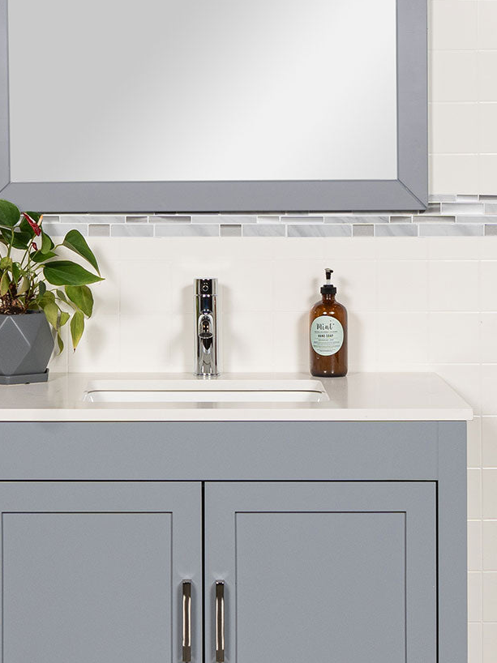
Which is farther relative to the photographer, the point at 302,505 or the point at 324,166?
the point at 324,166

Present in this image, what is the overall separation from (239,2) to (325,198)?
1.44ft

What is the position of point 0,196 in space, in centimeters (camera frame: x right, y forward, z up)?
(-52, 232, 28)

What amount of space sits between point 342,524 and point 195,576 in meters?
0.27

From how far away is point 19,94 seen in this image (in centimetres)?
232

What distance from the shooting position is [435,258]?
7.81 ft

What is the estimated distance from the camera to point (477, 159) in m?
2.37

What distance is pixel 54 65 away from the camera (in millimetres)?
2321

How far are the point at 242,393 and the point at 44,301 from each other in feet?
1.43

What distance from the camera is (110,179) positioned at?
7.64 feet

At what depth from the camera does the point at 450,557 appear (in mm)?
1889

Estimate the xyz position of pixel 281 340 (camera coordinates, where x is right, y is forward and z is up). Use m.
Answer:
(0.07, 2.37, -0.02)

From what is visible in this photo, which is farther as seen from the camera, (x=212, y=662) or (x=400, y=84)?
(x=400, y=84)

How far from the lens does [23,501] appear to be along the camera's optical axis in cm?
186

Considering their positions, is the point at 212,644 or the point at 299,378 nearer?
the point at 212,644

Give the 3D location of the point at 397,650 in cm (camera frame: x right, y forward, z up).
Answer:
(26, 189, -55)

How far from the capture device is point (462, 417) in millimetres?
1875

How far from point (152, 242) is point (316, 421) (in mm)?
668

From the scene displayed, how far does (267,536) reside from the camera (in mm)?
1887

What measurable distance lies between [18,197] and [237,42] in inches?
21.9

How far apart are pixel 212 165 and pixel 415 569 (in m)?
0.95
